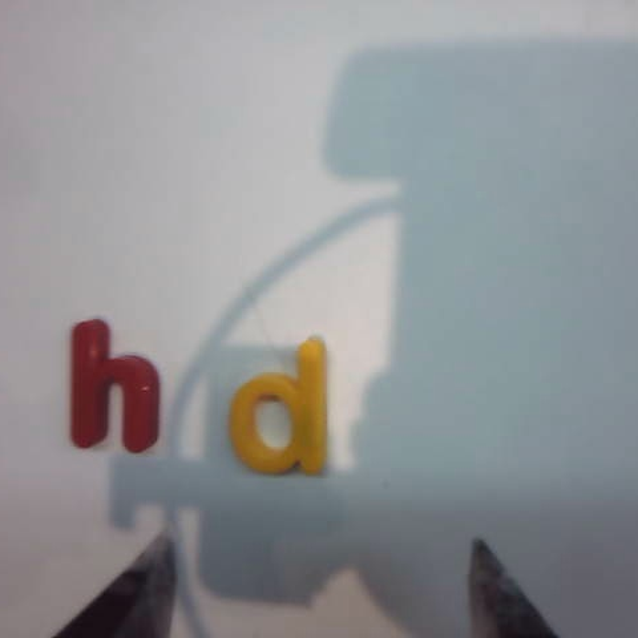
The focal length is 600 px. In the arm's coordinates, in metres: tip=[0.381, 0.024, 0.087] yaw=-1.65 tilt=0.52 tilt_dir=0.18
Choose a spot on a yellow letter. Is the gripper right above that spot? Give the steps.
Yellow letter: pixel (303, 395)
Spot straight below the gripper: (376, 457)
Gap right in the image ≈ -0.017 m
Gap up in the image ≈ 0.016 m
Image right, in the arm's axes = (cos(yaw), sin(yaw)) = (cos(-1.65), sin(-1.65)) = (-0.079, -0.997)
Image up, in the arm's axes = (-sin(yaw), cos(yaw)) = (0.997, -0.079)
Move = gap right × image right + gap up × image up = -0.017 × (-0.079, -0.997) + 0.016 × (0.997, -0.079) = (0.017, 0.016) m
Target = tip + move = (0.381, 0.024) + (0.017, 0.016) = (0.398, 0.040) m
Length of the move = √(0.017² + 0.016²) = 0.023 m
Lined up (within 0.02 m)? 0.023 ≥ 0.02, so no
